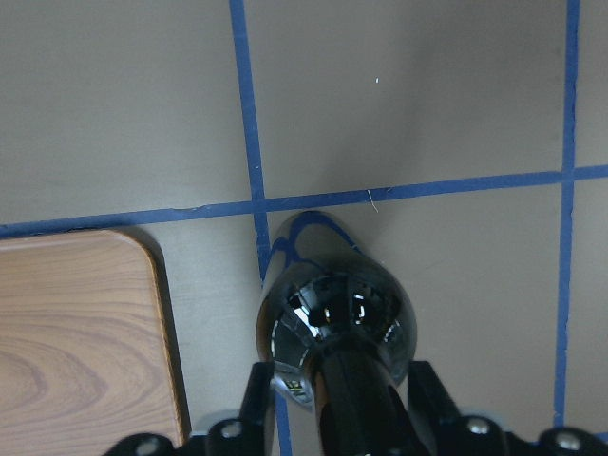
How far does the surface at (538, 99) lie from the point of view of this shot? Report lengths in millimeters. about 329 mm
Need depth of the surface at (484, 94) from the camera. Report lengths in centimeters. about 32.7 cm
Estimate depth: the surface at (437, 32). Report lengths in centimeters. about 31.6 cm
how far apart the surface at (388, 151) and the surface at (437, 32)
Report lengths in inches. about 3.6 in
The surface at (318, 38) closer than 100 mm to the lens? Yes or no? no
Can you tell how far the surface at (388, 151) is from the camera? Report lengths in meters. about 0.332 m
